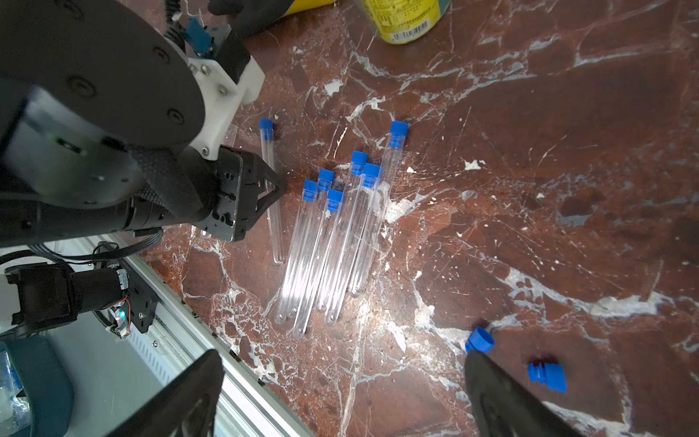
I'm wondering how far the spot at pixel (479, 65) is from the spot at pixel (408, 315). Report lengths in cm. Tell me briefly. approx 20.9 cm
Depth reading at the spot at pixel (161, 266) (cm)? Answer in a sentence. It's roughly 40.3 cm from the lens.
Tell me how far it is between the spot at pixel (102, 245) and the spot at pixel (161, 266). Report lengths in cm. Tell me briefly. Estimated: 16.8 cm.
Which one is deeper in the image, the spot at pixel (305, 254) or the spot at pixel (479, 65)? Tell me briefly. Probably the spot at pixel (305, 254).
Is it the case that the spot at pixel (408, 315) is closer to the camera than the spot at pixel (318, 276)? Yes.
